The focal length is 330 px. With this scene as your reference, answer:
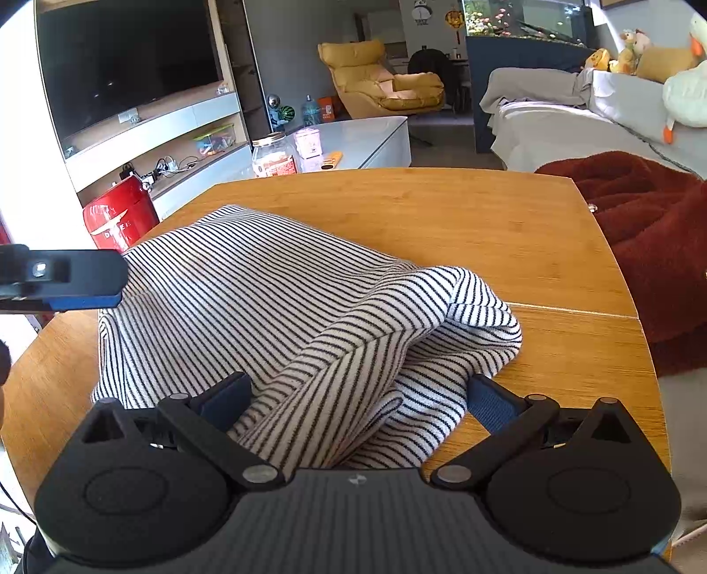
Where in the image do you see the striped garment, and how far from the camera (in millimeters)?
(265, 300), 187 millimeters

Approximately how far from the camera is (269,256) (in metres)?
0.220

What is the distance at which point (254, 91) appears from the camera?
8.614 feet

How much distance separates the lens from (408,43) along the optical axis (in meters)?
4.469

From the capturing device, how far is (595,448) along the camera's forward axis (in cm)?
5.2

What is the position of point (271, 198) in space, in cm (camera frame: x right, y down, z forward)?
(-11.5, -13.6, 41.9)

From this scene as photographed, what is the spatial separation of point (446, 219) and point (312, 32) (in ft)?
15.707

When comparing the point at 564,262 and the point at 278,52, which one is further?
the point at 278,52

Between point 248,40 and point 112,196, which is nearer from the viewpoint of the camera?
point 112,196

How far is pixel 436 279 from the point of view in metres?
0.147

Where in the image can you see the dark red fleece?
[654, 230]

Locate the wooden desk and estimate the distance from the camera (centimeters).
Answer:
(442, 212), 30.7 centimeters

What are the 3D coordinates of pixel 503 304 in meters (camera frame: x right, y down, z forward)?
(0.069, 0.002, 0.146)

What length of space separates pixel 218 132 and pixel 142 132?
0.886m

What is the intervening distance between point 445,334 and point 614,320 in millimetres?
126

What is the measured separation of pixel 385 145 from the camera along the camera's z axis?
3.547 feet

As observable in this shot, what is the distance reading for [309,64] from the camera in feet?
11.577

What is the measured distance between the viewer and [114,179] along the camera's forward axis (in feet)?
5.716

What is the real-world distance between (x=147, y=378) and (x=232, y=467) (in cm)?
10.6

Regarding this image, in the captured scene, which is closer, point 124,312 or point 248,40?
point 124,312
